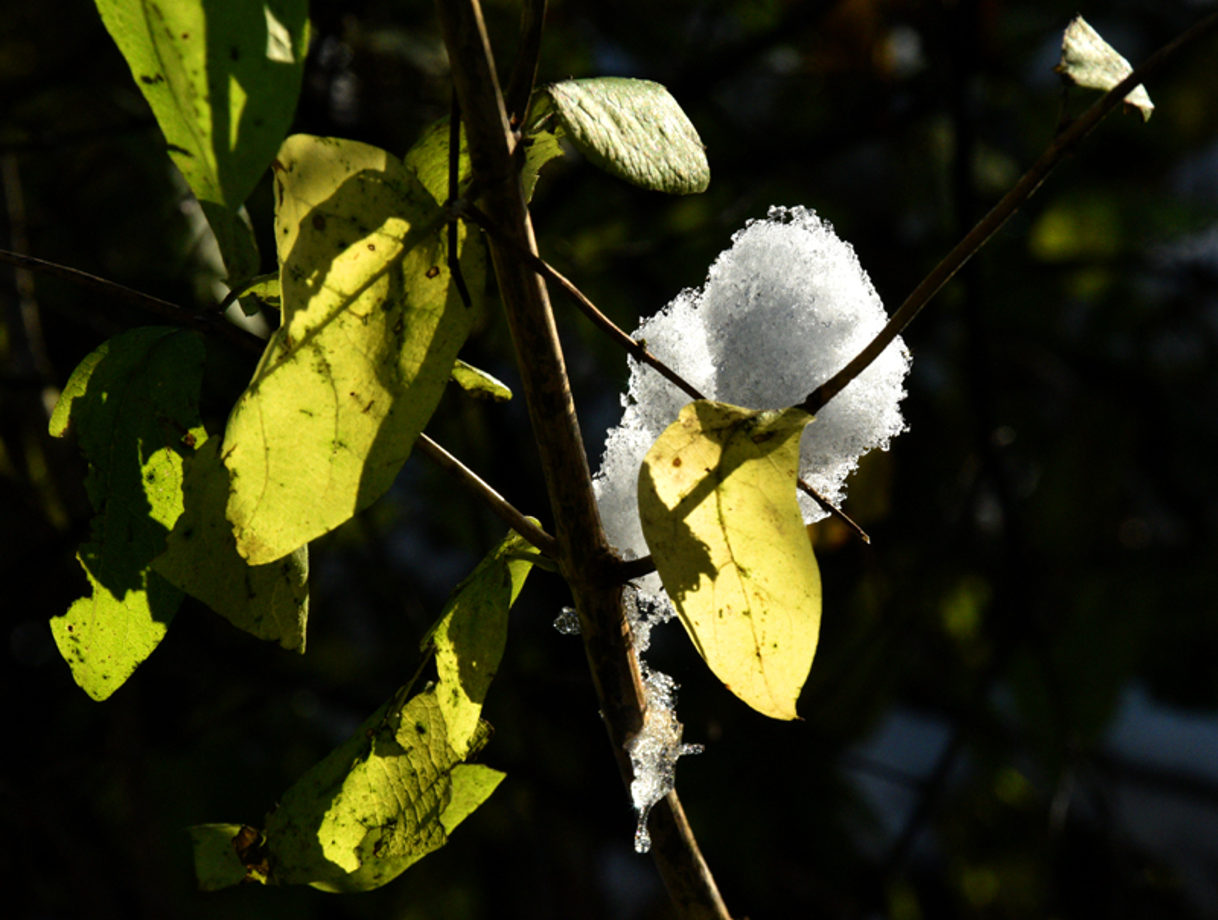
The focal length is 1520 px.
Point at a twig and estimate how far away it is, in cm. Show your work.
Position in the image: (626, 341)
Edges: (462, 204), (867, 543)
Size in the image = √((867 - 462)² + (543 - 204)²) = 528 px
True size ≈ 5.2 cm
Distance = focal length · true size / size in the image = 1520 · 5.2 / 528 = 15.0 cm
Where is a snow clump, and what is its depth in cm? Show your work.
Position in the image: (762, 363)
Edges: (603, 515), (862, 268)
Size in the image = √((862 - 603)² + (515 - 268)²) = 358 px
True size ≈ 4.1 cm
Distance = focal length · true size / size in the image = 1520 · 4.1 / 358 = 17.4 cm
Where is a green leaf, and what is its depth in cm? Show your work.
Position in the image: (344, 343)
Edges: (286, 553), (390, 157)
Size in the image = √((390 - 286)² + (553 - 157)²) = 409 px
True size ≈ 3.7 cm
Distance = focal length · true size / size in the image = 1520 · 3.7 / 409 = 13.8 cm
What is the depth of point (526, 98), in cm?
14.9
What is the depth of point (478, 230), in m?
0.144
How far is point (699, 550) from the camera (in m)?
0.141
